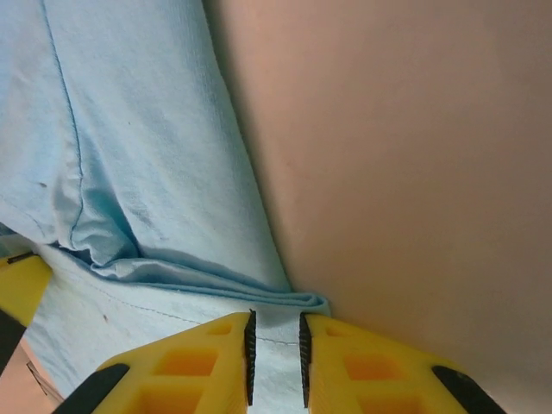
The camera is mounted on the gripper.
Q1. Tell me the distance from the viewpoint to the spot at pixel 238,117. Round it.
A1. The depth is 8 centimetres.

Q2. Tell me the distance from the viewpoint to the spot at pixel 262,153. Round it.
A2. The depth is 8 centimetres.

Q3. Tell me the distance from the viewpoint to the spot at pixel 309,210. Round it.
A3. The depth is 8 centimetres.

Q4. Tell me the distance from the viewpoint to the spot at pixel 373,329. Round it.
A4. The depth is 8 centimetres.

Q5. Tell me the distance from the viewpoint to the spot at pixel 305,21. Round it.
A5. The depth is 6 centimetres.

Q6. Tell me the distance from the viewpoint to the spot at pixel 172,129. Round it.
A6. The depth is 9 centimetres.

